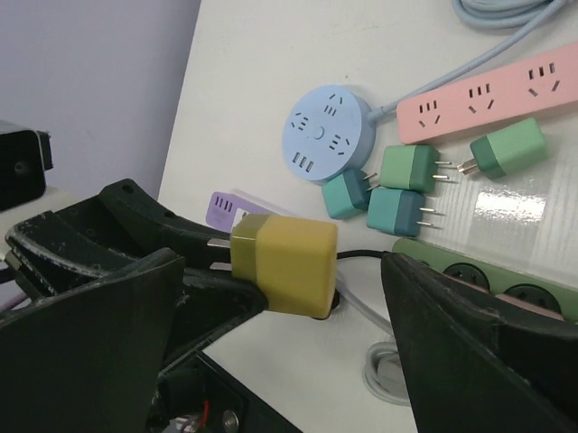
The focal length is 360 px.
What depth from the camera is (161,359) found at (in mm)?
128

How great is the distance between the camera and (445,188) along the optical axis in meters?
0.32

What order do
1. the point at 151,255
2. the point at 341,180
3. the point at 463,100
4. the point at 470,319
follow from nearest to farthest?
the point at 470,319 < the point at 151,255 < the point at 463,100 < the point at 341,180

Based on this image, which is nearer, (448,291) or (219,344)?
(448,291)

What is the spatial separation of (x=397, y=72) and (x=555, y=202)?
19.3 cm

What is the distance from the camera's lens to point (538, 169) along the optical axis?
0.908 feet

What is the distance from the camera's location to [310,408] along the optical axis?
1.283 feet

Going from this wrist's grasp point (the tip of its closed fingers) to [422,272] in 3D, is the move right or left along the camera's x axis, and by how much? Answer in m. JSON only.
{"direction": "right", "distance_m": 0.046}

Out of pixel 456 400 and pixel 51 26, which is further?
pixel 51 26

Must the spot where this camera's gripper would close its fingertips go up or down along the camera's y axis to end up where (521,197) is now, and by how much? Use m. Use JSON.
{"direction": "up", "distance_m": 0.032}

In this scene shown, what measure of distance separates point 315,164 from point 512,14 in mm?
214

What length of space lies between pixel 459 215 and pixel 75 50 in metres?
0.62

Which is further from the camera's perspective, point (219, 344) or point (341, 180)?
point (219, 344)

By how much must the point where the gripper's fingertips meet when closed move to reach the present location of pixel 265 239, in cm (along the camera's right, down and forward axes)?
(-0.6, -0.8, -0.2)

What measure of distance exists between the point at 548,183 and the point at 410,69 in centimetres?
17.0

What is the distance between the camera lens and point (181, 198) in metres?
0.61

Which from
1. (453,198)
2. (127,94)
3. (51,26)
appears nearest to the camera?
(453,198)

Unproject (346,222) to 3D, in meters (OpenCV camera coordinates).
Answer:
(0.065, 0.010, 0.388)

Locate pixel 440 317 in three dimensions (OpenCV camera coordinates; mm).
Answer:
(41, 28, 94)

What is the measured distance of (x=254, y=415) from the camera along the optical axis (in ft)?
1.45

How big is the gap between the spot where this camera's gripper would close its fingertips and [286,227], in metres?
0.01

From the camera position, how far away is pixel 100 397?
8.6 centimetres

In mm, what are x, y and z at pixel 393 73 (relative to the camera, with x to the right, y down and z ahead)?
(112, -147, 371)

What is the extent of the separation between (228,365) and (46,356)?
1.507 ft

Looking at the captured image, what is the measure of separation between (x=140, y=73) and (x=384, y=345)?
2.015 ft

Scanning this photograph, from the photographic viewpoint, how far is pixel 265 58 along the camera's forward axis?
1.671 feet

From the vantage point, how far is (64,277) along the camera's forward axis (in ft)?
0.54
